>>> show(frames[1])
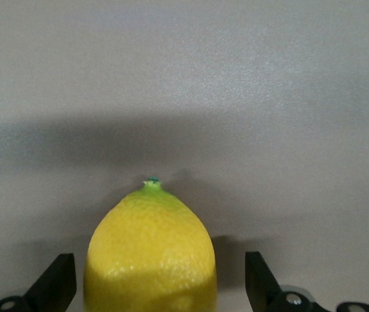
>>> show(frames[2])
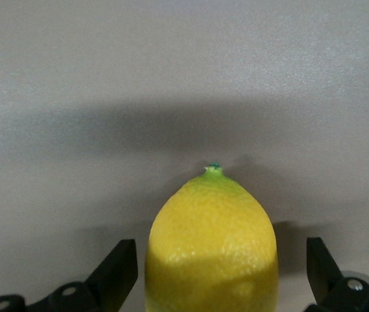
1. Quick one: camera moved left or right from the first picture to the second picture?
left
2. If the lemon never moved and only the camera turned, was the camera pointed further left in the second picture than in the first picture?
yes
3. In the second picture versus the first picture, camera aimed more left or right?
left
